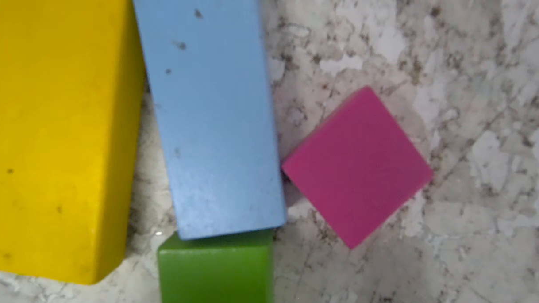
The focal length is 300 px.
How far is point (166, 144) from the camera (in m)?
0.075
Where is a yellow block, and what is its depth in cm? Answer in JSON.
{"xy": [67, 60], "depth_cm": 7.1}
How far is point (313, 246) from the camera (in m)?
0.097
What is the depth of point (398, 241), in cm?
9.8
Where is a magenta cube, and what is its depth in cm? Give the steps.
Location: (356, 167)
Endpoints: (314, 205), (402, 130)
Span in the image = sqrt((402 - 314)^2 + (205 - 130)^2) = 116 px
Actual span ≈ 2.9 cm
Depth = focal length * actual span / span in the image = 300 * 2.9 / 116 = 7.5 cm
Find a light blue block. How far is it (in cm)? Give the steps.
Location: (197, 10)
Endpoints: (155, 110), (270, 92)
Span in the image = sqrt((270 - 155)^2 + (110 - 92)^2) = 116 px
Actual span ≈ 2.9 cm
Depth = focal length * actual span / span in the image = 300 * 2.9 / 116 = 7.5 cm
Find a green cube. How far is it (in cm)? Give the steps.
Location: (215, 272)
Endpoints: (161, 296), (272, 291)
Span in the image = sqrt((272 - 161)^2 + (296 - 291)^2) = 111 px
Actual span ≈ 3.0 cm
Depth = focal length * actual span / span in the image = 300 * 3.0 / 111 = 8.1 cm
